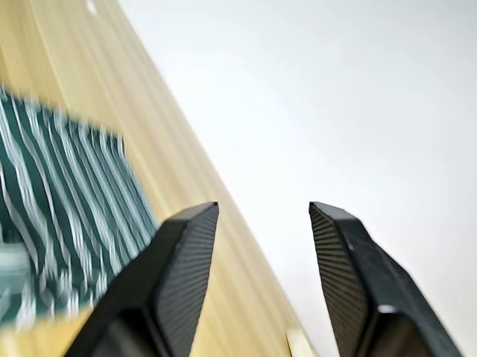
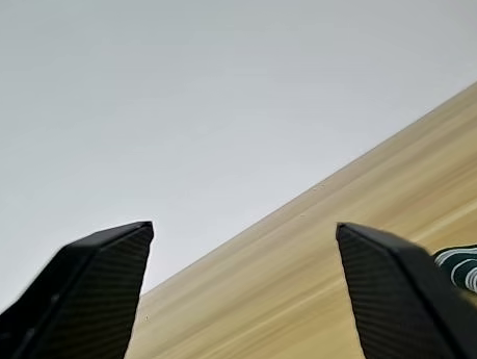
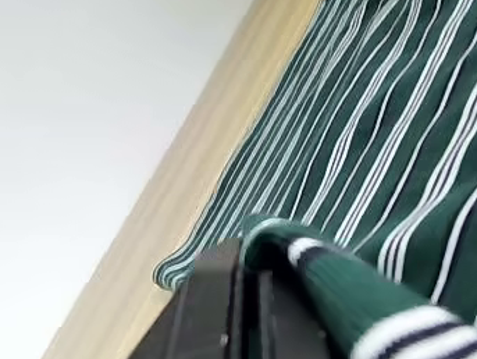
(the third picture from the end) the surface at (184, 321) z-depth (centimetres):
7
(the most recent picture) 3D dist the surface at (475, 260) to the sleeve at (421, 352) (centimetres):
7
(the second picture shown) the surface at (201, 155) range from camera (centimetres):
60
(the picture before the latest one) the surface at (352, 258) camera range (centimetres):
9
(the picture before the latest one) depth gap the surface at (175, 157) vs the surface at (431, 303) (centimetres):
54
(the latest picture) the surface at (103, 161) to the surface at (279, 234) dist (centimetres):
64
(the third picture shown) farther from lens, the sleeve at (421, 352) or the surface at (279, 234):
surface at (279, 234)
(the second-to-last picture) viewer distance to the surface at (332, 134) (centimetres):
59
